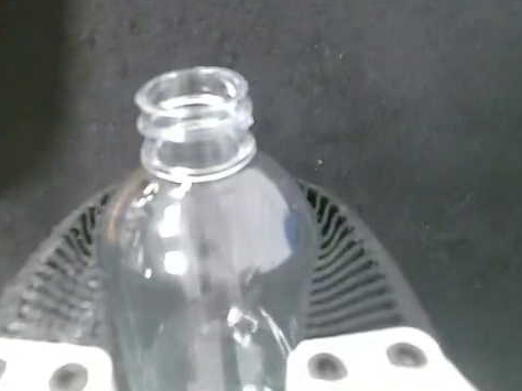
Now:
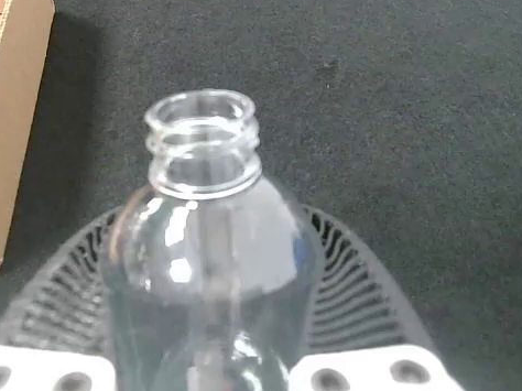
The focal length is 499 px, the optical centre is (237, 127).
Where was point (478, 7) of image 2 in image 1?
out of view
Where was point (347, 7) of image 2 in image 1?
out of view
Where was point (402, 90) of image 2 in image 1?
out of view
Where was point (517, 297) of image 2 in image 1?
out of view
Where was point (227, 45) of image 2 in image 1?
out of view
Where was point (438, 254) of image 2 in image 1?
[456, 180]
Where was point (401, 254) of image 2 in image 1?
[414, 181]
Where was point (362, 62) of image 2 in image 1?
out of view
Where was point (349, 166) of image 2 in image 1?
[363, 78]
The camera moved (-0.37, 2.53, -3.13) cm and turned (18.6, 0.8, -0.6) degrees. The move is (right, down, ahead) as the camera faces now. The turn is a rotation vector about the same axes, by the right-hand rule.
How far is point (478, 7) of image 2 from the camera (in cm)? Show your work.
Match in image 1: out of view, so can't triangulate
Depth by eye ≈ 26.2 cm
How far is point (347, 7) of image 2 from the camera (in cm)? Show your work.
Match in image 1: out of view, so can't triangulate
Depth by eye ≈ 26.2 cm
